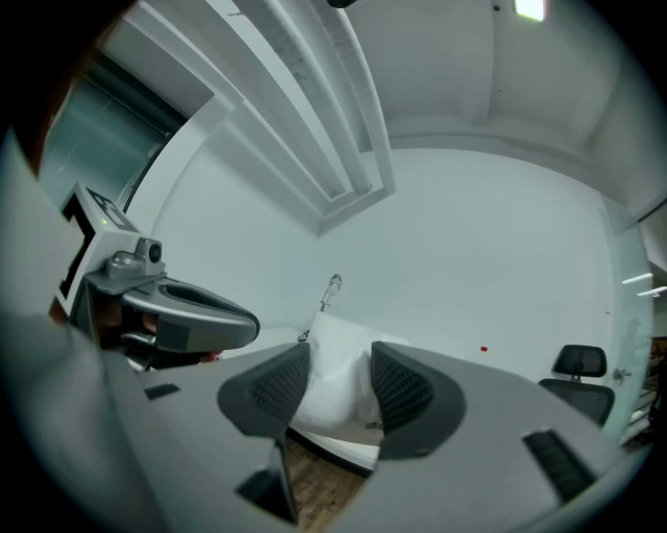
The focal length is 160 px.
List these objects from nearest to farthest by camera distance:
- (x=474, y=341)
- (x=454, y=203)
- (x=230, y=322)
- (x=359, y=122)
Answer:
(x=230, y=322)
(x=474, y=341)
(x=454, y=203)
(x=359, y=122)

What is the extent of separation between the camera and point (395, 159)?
113.0cm

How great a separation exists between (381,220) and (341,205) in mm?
371

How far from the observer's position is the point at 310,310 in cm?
105.2

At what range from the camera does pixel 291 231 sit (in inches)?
38.63

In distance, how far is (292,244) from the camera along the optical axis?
100.6cm

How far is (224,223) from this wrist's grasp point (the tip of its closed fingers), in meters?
0.768

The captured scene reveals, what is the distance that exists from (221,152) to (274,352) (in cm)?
88.1

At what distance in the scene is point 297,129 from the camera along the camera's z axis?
30.02 inches

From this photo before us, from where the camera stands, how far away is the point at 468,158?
33.87 inches

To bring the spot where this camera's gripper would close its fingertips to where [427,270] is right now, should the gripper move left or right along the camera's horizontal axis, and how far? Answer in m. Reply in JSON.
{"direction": "right", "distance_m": 0.522}

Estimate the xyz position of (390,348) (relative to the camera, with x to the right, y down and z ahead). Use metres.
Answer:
(0.036, 0.056, 0.097)

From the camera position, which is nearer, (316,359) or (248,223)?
(316,359)

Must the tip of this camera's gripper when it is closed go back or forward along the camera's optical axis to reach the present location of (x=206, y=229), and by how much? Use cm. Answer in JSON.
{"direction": "forward", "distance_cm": 45.4}

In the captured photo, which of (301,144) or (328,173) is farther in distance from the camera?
(328,173)

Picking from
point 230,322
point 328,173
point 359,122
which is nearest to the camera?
point 230,322

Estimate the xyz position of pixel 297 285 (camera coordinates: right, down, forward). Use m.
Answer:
(-0.276, 0.145, 1.085)

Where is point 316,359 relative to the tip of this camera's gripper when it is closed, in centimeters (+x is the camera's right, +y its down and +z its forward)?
(-0.8, 1.8, 0.1)

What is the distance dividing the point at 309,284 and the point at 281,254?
308mm

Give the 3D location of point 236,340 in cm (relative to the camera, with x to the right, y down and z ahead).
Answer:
(-8.0, 6.0, 10.6)

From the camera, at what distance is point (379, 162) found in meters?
0.848

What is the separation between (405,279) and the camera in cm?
85.6

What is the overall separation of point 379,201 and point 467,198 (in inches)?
23.81

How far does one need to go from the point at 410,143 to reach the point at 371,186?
0.815 meters

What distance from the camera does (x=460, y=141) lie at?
1.052 metres

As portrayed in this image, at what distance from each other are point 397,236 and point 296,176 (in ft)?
2.529

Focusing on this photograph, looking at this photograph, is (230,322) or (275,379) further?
(230,322)
